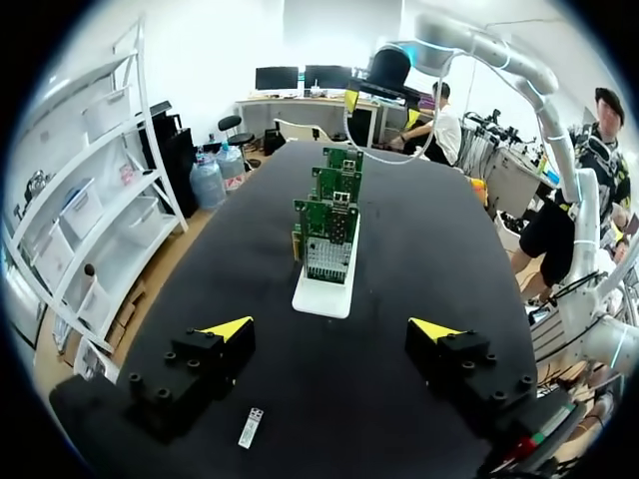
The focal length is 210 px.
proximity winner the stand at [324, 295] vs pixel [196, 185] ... The stand at [324, 295]
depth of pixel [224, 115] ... 6.4 feet
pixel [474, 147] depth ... 6.1 feet
